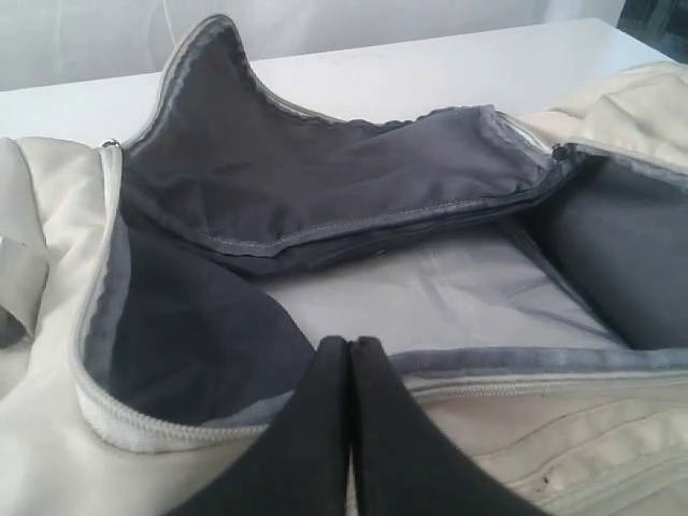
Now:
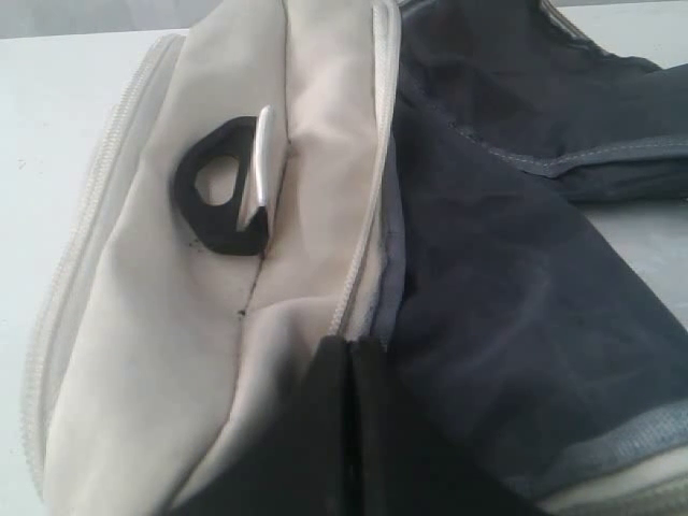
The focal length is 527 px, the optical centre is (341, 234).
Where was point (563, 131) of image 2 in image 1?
[281, 216]
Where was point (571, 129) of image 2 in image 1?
[286, 213]
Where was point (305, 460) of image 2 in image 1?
on the gripper
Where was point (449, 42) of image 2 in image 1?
[180, 160]
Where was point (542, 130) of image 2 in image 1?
[265, 216]
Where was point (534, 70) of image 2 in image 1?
[264, 155]
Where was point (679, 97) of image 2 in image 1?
[359, 178]
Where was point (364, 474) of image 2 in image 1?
on the gripper
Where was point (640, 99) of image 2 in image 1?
[335, 180]
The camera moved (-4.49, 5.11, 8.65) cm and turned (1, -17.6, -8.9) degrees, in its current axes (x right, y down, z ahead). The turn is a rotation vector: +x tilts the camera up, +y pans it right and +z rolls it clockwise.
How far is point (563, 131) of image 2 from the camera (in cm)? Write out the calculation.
Same point in image 1: (281, 216)
Lens distortion: small
Without the rotation = (281, 216) rotated by (-1, 17.6, 8.9) degrees = (447, 229)
Parallax in x = 447 - 563 = -116 px
Pixels from centre = 447 - 341 = 106 px
Depth = (focal length * move right - pixels from centre * move ahead) / parallax = (527 * (-4.49) - 106 * 8.65) / (-116) = (-2366.23 - 916.9) / (-116) = -3283.13 / (-116) = 28.3 cm
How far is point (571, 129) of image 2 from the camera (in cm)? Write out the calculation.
Same point in image 1: (286, 213)
Lens distortion: small
Without the rotation = (286, 213) rotated by (-1, 17.6, 8.9) degrees = (452, 226)
Parallax in x = 452 - 571 = -119 px
Pixels from centre = 452 - 341 = 111 px
Depth = (focal length * move right - pixels from centre * move ahead) / parallax = (527 * (-4.49) - 111 * 8.65) / (-119) = (-2366.23 - 960.15) / (-119) = -3326.38 / (-119) = 28.0 cm
